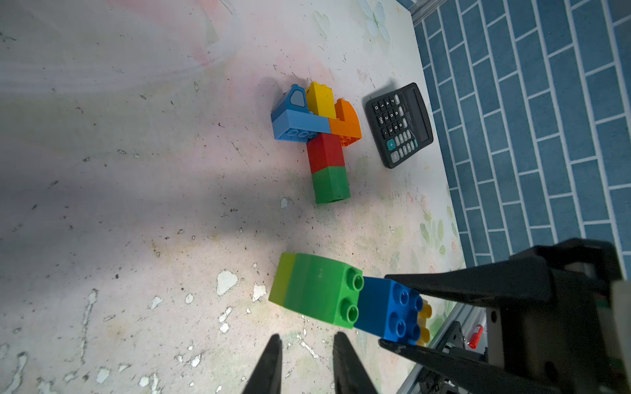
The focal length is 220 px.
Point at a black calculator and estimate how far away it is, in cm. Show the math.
Position in the image: (397, 115)
Opposite edges: (388, 93), (412, 154)
Apparent size = √((412 - 388)² + (154 - 93)²) = 66 px
True size ≈ 11.8 cm
Distance = focal length × true size / apparent size = 220 × 11.8 / 66 = 39.3 cm
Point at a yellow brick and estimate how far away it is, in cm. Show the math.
Position in the image: (320, 103)
Opposite edges: (318, 83), (322, 116)
Apparent size = √((322 - 318)² + (116 - 83)²) = 33 px
True size ≈ 3.9 cm
Distance = focal length × true size / apparent size = 220 × 3.9 / 33 = 26.0 cm
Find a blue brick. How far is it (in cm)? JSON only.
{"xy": [509, 85], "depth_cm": 51.8}
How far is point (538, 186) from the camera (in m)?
0.51
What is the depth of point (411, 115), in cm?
43.4
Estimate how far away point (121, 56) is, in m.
0.18
